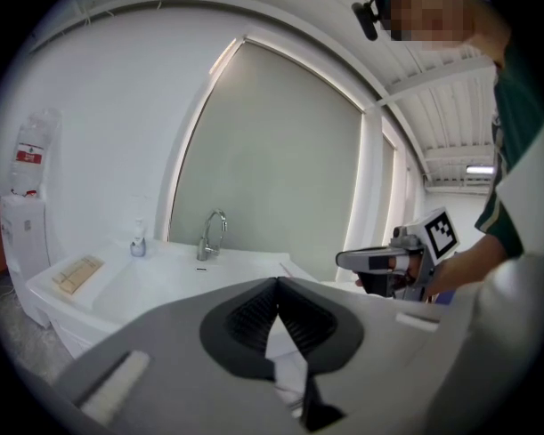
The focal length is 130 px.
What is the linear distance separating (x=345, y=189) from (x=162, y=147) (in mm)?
1426

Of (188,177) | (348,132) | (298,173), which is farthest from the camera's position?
(348,132)

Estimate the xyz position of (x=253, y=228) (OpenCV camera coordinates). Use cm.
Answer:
(-12.4, 7.1, 88.3)

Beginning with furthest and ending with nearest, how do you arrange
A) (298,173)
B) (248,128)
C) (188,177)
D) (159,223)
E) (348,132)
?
1. (348,132)
2. (298,173)
3. (248,128)
4. (188,177)
5. (159,223)

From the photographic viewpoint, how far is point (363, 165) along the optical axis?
1.229 metres

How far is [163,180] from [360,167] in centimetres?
169.7

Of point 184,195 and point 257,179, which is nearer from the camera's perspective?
point 184,195

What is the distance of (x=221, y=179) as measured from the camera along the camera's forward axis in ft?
2.528

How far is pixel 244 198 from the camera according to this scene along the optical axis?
2.751 feet

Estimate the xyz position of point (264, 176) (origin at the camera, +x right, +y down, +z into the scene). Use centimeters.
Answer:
(-4.8, -27.5, 87.3)

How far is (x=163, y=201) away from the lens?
590 millimetres

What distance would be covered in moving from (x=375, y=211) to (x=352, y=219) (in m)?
0.268

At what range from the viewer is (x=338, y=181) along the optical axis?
45.32 inches

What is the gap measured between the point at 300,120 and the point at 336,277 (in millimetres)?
1583

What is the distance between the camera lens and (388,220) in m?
1.676

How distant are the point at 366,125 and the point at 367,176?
672 millimetres

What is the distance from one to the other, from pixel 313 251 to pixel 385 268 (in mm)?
1018

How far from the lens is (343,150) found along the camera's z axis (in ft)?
3.735

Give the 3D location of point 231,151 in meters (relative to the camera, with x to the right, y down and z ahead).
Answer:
(-0.252, -0.413, 0.772)

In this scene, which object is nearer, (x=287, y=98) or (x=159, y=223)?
(x=159, y=223)

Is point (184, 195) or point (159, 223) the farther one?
point (184, 195)

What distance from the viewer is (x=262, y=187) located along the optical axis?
2.869ft

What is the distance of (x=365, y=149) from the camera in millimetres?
1218
